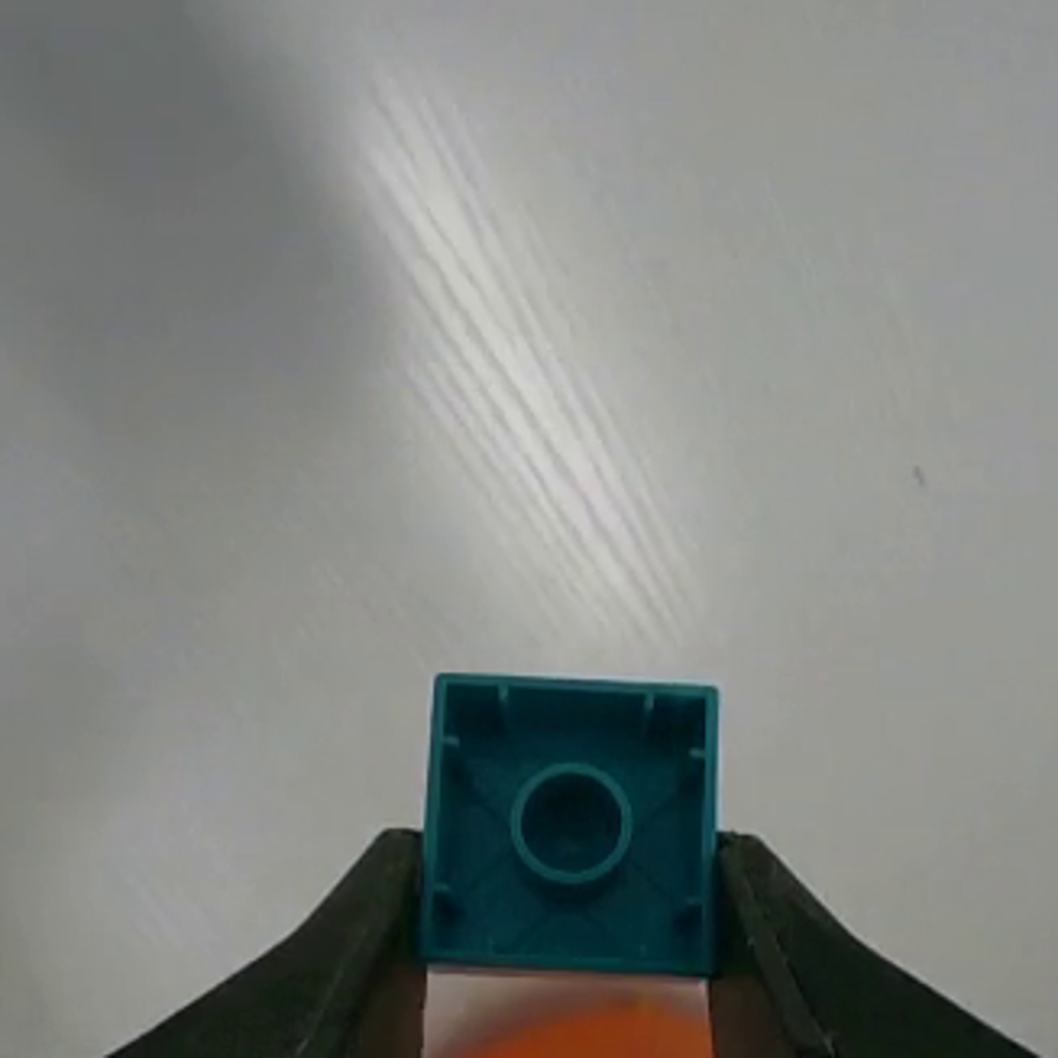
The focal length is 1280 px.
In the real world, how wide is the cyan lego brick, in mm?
Roughly 32 mm.
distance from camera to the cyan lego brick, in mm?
143 mm from the camera.
